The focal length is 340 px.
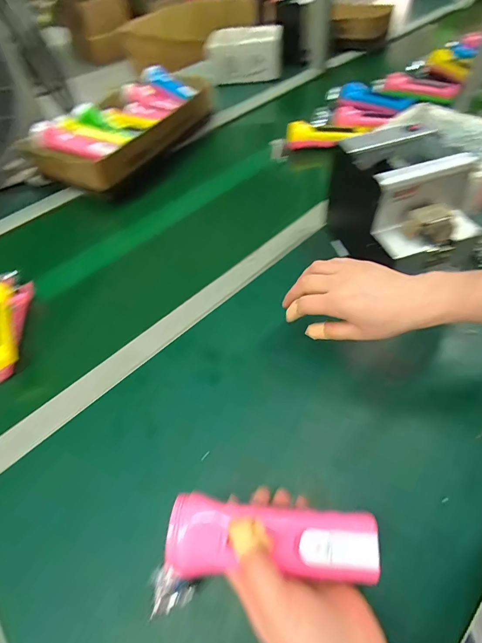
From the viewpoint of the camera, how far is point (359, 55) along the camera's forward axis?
1.007 meters

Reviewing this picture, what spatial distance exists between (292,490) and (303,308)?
203 millimetres

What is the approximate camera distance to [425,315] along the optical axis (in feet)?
1.041

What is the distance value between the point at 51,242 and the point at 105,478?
49.3 cm

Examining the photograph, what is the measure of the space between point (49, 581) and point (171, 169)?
771mm

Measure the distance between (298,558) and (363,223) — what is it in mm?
470

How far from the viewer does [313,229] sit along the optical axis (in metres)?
0.567

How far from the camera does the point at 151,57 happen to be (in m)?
1.228

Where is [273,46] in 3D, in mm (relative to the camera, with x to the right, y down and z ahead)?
(77, -662, 822)

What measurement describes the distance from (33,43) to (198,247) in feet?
3.225

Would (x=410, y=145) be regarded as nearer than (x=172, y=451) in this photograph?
No

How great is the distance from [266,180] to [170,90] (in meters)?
0.311

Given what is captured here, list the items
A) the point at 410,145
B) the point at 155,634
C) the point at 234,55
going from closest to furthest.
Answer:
the point at 155,634, the point at 410,145, the point at 234,55

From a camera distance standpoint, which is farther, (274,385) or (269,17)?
(269,17)

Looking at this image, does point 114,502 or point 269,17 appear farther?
point 269,17

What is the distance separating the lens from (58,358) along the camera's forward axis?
0.517 m

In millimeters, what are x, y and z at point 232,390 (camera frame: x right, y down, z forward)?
(-10, 89, 440)

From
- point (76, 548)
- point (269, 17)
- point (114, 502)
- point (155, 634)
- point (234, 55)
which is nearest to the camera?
point (155, 634)

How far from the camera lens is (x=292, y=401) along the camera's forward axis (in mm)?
431

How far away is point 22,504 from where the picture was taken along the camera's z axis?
31.7 cm

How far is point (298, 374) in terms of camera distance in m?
0.443

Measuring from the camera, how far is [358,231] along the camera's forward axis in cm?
55.5

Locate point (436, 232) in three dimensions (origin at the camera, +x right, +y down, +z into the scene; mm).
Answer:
(235, -107, 410)
